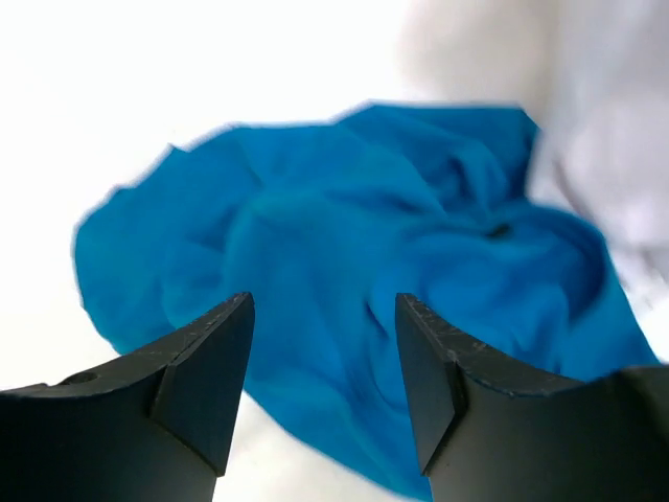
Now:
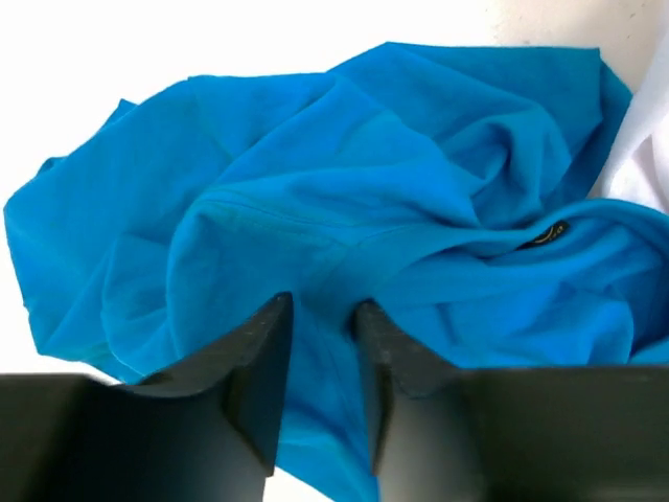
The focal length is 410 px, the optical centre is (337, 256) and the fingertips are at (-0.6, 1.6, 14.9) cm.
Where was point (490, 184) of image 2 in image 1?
[453, 197]
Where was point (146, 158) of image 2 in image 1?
[197, 186]
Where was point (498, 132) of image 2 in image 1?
[454, 163]
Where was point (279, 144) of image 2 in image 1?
[302, 170]
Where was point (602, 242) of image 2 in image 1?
[537, 240]
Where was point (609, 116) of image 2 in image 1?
[532, 152]
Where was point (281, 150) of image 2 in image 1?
[304, 173]
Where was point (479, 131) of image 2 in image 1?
[442, 161]
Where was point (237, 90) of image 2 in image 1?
[268, 137]
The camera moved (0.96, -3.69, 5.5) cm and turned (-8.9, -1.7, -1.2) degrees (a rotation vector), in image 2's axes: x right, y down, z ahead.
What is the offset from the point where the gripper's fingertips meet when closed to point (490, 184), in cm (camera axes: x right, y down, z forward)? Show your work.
Same point in image 1: (453, 197)
Lens distortion: small
Without the rotation = (453, 197) rotated by (8.9, 1.7, 1.2) degrees = (473, 132)
Disparity in y = 132 - 184 = -52 px
Pixels from centre = 132 - 256 = -124 px
Depth = (focal length * move down - pixels from centre * move ahead) / disparity = (410 * (-3.69) - (-124) * 5.5) / (-52) = (-1512.9 - (-682)) / (-52) = -830.9 / (-52) = 16.0 cm
Right of the camera = (x - centre x) * depth / focal length = (490 - 337) * 16.0 / 410 = 6.0 cm
Down from the camera = (y - centre y) * depth / focal length = (184 - 256) * 16.0 / 410 = -2.8 cm
Offset = (right, down, depth) - fingertips = (6.0, -2.8, 16.0) - (-0.6, 1.6, 14.9) = (6.6, -4.4, 1.1) cm
Between the fingers? no
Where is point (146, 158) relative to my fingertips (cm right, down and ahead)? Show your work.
Same point in image 1: (197, 186)
Lens distortion: small
Without the rotation = (197, 186) rotated by (8.9, 1.7, 1.2) degrees = (207, 116)
Disparity in x = 207 - 146 = 61 px
Pixels from centre = 207 - 337 = -130 px
Depth = (focal length * move right - pixels from centre * move ahead) / disparity = (410 * 0.96 - (-130) * 5.5) / 61 = (393.6 - (-715)) / 61 = 1108.6 / 61 = 18.2 cm
Right of the camera = (x - centre x) * depth / focal length = (146 - 337) * 18.2 / 410 = -8.5 cm
Down from the camera = (y - centre y) * depth / focal length = (158 - 256) * 18.2 / 410 = -4.4 cm
Offset = (right, down, depth) - fingertips = (-8.5, -4.4, 18.2) - (-0.6, 1.6, 14.9) = (-7.9, -6.0, 3.3) cm
Between the fingers? no
